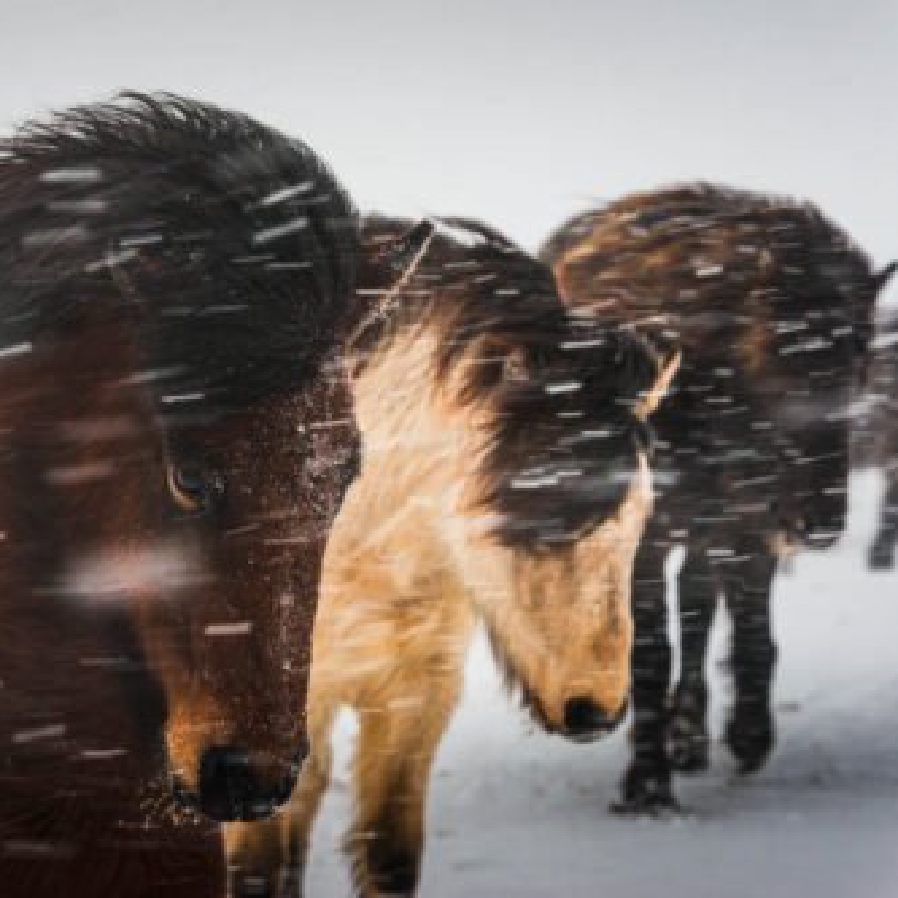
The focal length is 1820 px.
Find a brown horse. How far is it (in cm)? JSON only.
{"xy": [729, 435], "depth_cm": 375.8}
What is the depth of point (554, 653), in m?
2.864
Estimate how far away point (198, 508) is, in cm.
188.7
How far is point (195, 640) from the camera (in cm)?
187.2
